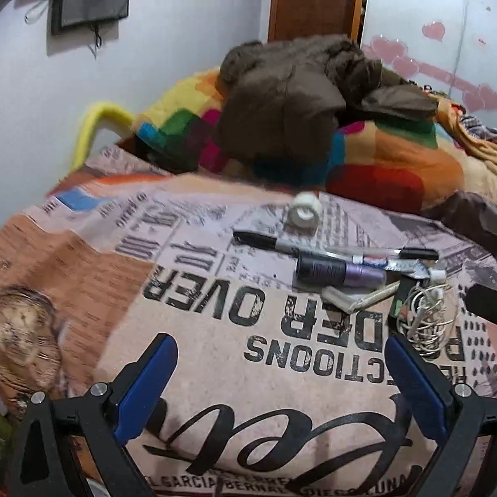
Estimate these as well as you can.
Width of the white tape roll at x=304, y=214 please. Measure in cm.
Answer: 3.6 cm, roughly.
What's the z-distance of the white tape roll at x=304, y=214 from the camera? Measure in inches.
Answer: Its depth is about 10.9 in.
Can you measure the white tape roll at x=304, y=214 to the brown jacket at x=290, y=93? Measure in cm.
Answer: Best guess: 17.3 cm.
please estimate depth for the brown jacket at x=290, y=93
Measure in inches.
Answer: 11.1 in, roughly.
